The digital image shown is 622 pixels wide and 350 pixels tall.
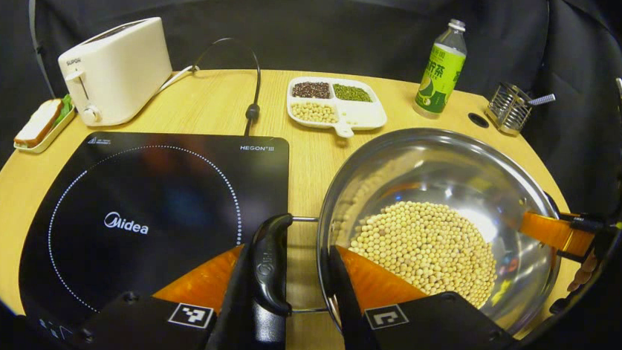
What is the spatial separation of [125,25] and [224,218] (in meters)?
0.463

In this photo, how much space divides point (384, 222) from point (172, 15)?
25.71 inches

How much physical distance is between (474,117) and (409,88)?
16.9 centimetres

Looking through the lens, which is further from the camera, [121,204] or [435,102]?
[435,102]

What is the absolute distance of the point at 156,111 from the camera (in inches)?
12.99

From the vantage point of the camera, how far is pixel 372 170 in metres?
0.216

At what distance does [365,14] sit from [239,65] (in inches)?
13.57

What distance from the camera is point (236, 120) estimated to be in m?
0.328

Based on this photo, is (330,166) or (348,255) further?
(330,166)

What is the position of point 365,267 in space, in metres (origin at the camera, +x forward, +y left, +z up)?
(0.120, -0.030, -0.058)

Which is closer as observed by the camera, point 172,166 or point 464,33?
point 172,166

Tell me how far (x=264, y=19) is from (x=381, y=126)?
1.271 feet

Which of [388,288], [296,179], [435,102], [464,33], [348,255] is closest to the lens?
[388,288]

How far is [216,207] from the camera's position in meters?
0.181

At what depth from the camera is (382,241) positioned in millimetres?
208

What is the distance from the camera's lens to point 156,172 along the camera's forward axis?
0.194 m

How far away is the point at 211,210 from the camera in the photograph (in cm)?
17.9

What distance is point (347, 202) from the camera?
19.8 cm

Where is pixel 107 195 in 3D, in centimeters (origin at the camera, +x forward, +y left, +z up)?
(16.4, 19.1, -2.9)

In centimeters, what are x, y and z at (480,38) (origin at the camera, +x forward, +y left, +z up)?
(44.8, -51.4, 42.9)

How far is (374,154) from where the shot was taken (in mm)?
207

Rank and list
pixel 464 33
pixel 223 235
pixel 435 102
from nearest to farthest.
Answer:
pixel 223 235
pixel 435 102
pixel 464 33

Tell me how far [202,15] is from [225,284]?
60.7 centimetres
